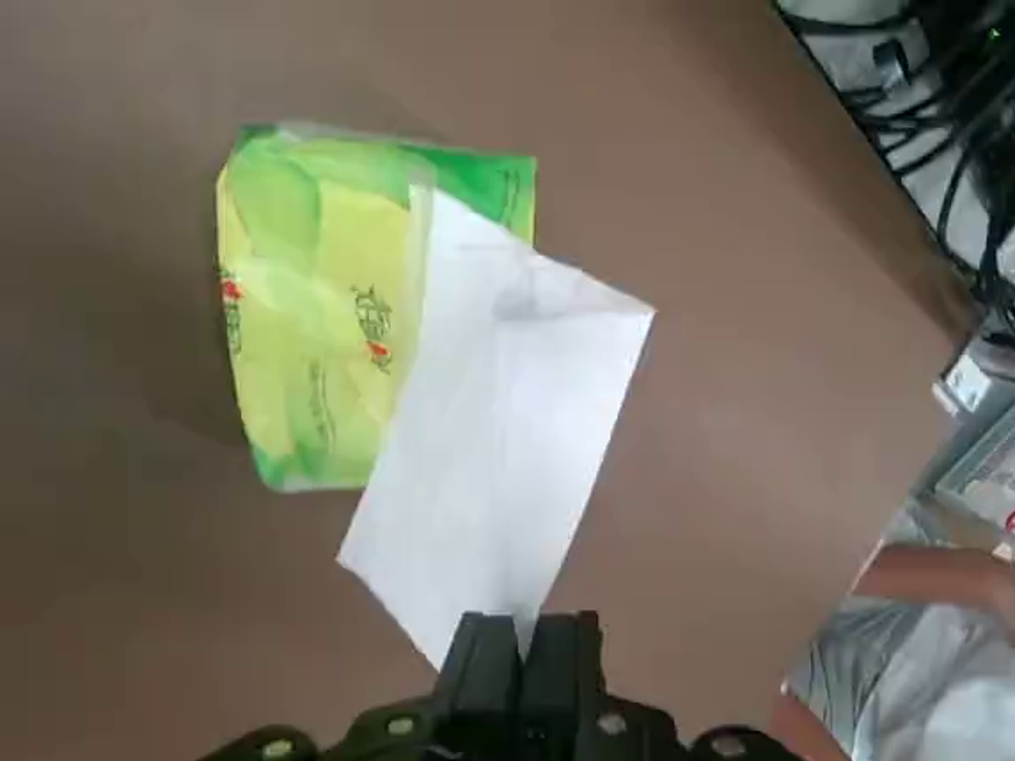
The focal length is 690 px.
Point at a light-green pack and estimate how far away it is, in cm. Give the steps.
Position in the image: (311, 337)
Edge pixels: (359, 488), (379, 139)
Apparent size = sqrt((379 - 359)**2 + (488 - 139)**2) = 350 px
Physical size ~ 12.3 cm
Depth = focal length * physical size / apparent size = 690 * 12.3 / 350 = 24.2 cm
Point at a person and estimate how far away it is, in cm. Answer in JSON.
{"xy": [994, 710], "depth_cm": 86.9}
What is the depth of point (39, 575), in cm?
27.1
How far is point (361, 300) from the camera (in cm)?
23.3
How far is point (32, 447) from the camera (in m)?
0.257
